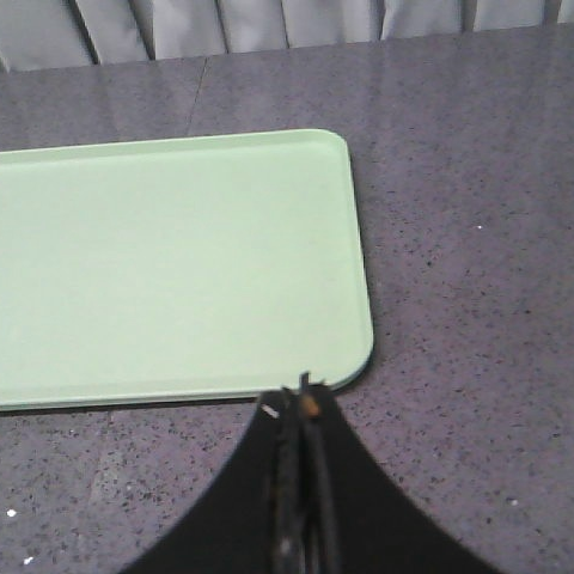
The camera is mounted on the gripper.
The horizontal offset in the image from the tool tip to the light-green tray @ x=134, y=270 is 10.7 centimeters to the left.
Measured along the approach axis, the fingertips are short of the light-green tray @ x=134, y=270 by 27.5 centimeters.
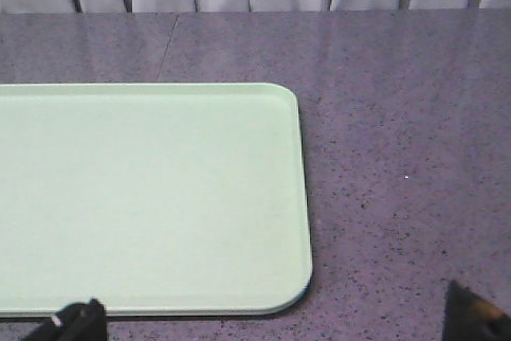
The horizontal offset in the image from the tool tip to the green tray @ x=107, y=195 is 12.3 centimeters to the left.
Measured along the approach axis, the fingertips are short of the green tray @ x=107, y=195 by 27.5 centimeters.
